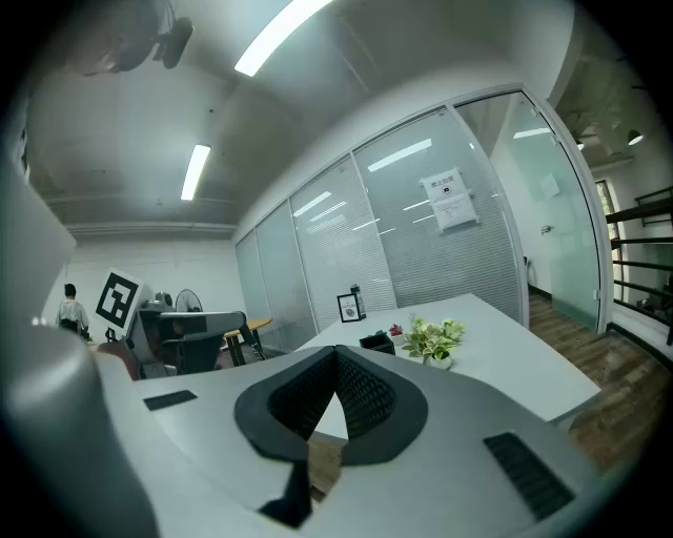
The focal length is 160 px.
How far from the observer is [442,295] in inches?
46.31

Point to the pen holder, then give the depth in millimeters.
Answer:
(378,342), 436 millimeters

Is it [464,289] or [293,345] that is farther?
[293,345]

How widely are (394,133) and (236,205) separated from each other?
3619 mm

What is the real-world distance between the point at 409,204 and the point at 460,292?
2.820ft

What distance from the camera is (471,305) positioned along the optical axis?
710 millimetres

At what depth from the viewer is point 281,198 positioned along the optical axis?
225.5cm

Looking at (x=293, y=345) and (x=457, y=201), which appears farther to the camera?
(x=293, y=345)

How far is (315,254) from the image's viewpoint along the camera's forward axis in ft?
6.330

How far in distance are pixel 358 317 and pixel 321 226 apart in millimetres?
1198

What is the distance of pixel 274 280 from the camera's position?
2486 millimetres

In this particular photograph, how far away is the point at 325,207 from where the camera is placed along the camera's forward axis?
1.807 meters

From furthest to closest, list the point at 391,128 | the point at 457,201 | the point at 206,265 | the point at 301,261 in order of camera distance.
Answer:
the point at 206,265 → the point at 301,261 → the point at 391,128 → the point at 457,201

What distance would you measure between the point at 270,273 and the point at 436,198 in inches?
98.04

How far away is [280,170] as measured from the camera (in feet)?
7.401

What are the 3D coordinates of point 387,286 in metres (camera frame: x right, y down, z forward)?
(0.469, 0.176, 1.440)

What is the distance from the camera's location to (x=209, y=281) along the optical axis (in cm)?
291.1

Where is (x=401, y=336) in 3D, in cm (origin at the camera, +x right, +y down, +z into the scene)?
(25.6, 27.8, 58.2)
